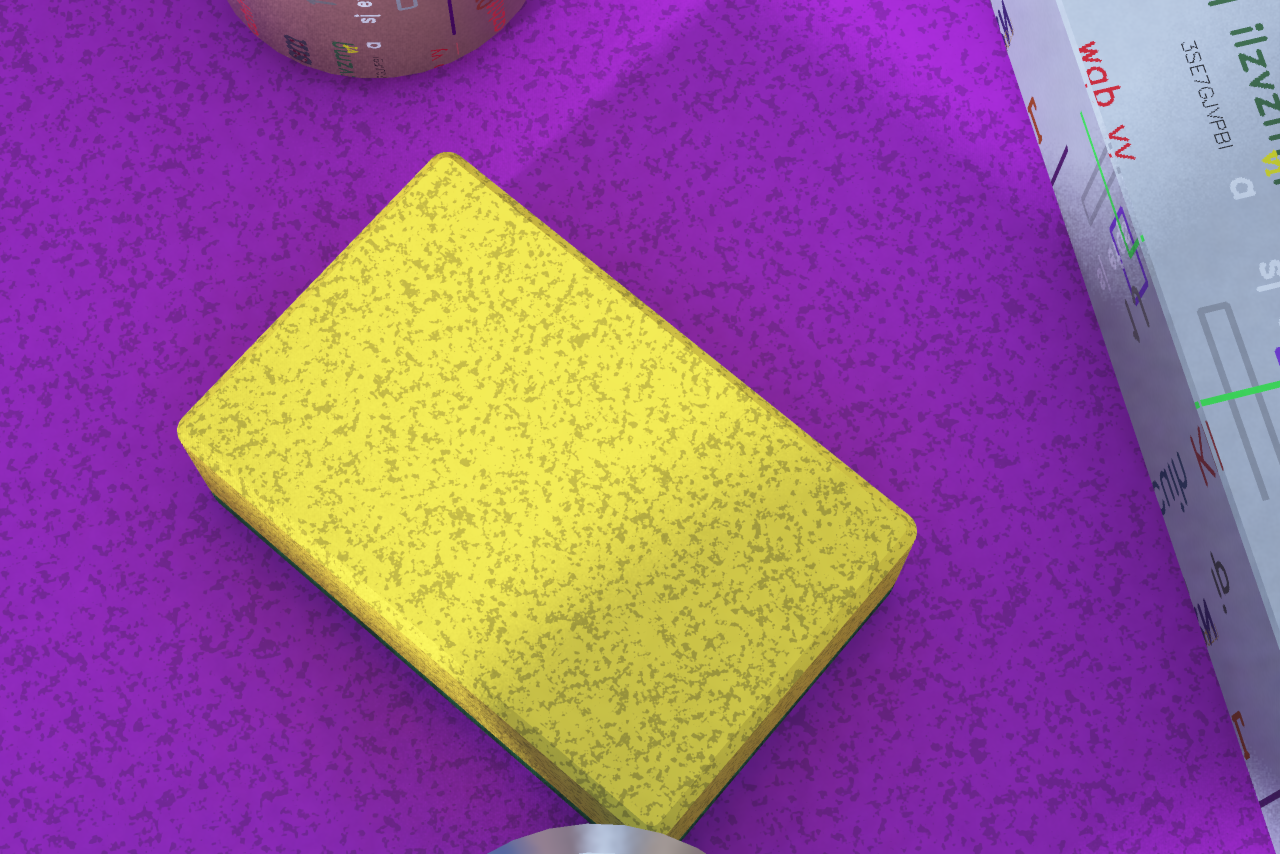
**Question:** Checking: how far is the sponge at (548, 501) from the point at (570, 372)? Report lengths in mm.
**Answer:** 23

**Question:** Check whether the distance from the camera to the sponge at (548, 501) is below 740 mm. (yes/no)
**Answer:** Yes

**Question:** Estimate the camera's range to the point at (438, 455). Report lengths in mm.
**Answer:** 391

